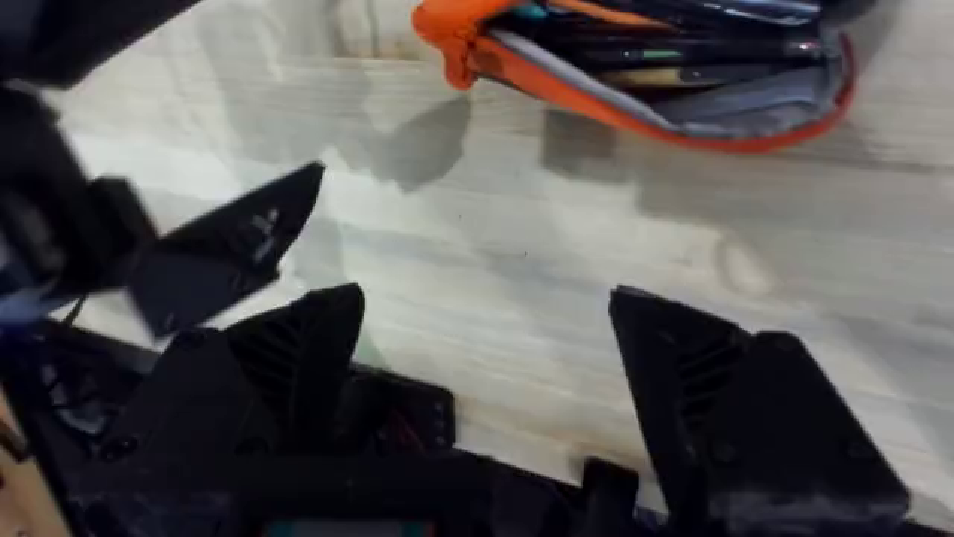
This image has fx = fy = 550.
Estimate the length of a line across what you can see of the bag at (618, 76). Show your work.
Physical size ~ 20.0 cm
Edge pixels: (444, 76), (856, 76)
Apparent size = 856 - 444 = 412 px
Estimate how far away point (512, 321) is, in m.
0.45
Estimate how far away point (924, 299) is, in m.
0.32
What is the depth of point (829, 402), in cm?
11.0
